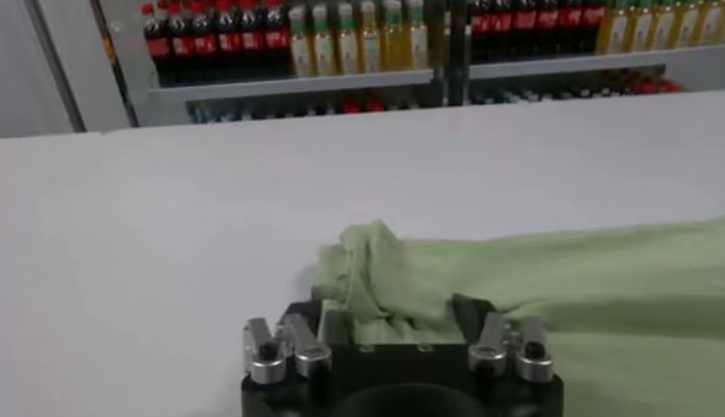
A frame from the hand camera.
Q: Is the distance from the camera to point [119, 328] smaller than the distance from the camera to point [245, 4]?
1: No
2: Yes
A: 2: Yes
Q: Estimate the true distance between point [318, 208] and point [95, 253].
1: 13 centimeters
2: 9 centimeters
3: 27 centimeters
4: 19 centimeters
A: 4: 19 centimeters
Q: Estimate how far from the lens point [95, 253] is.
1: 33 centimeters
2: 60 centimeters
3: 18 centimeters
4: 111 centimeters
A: 1: 33 centimeters
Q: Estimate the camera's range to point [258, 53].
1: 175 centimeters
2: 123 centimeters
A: 2: 123 centimeters
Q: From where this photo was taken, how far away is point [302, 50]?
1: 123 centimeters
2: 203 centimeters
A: 1: 123 centimeters
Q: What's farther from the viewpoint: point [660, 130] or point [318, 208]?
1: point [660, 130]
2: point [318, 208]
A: 1: point [660, 130]
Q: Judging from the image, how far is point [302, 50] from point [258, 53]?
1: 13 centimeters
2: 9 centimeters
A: 1: 13 centimeters
